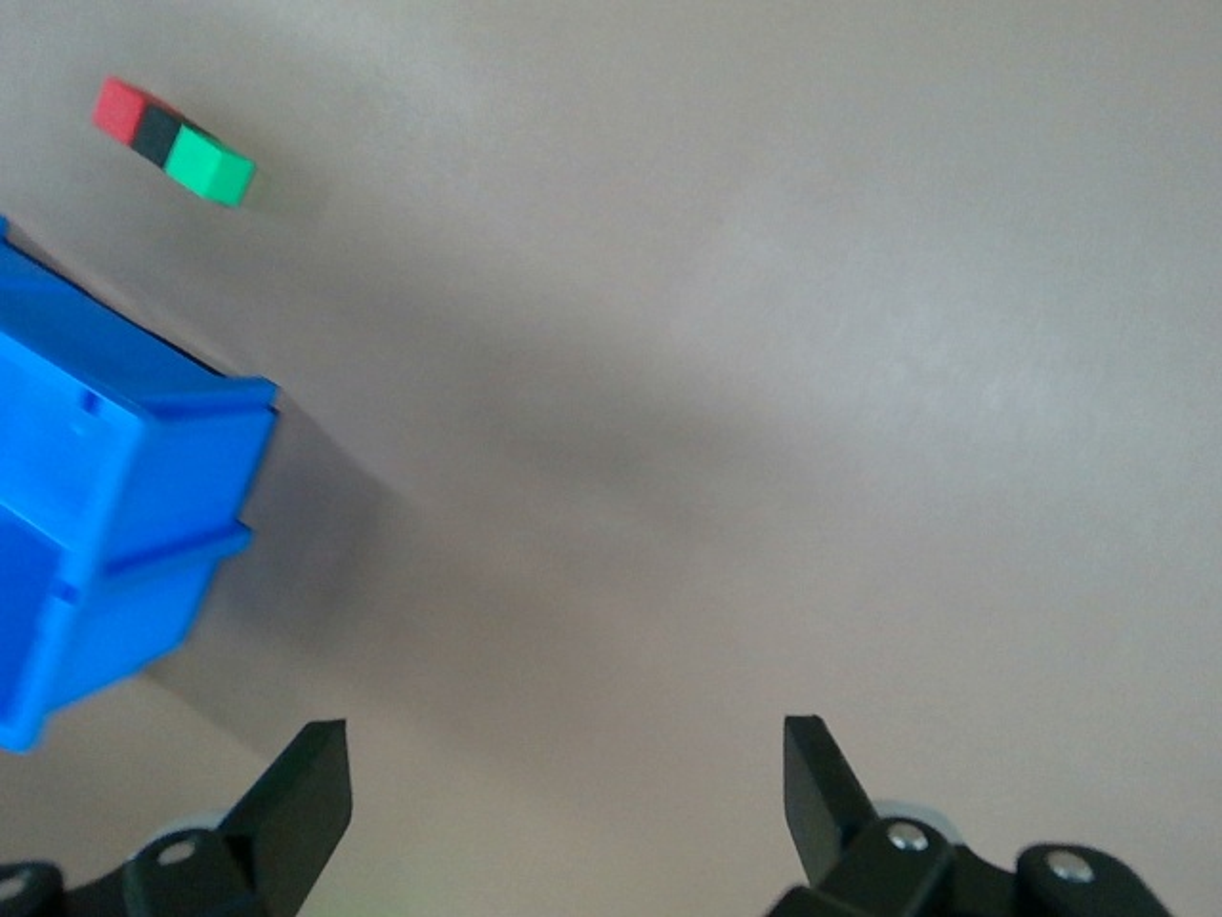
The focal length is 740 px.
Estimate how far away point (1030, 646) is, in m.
0.46
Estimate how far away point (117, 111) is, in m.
0.52
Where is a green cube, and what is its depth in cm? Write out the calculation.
Position in the image: (201, 163)
Edge pixels: (196, 191), (223, 143)
Apparent span = √((223 - 196)² + (191 - 143)²) = 55 px
Actual span ≈ 3.9 cm
Depth = focal length × actual span / apparent span = 740 × 3.9 / 55 = 52.5 cm
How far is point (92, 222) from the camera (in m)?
0.58
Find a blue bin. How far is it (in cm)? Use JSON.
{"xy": [128, 444], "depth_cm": 41.6}
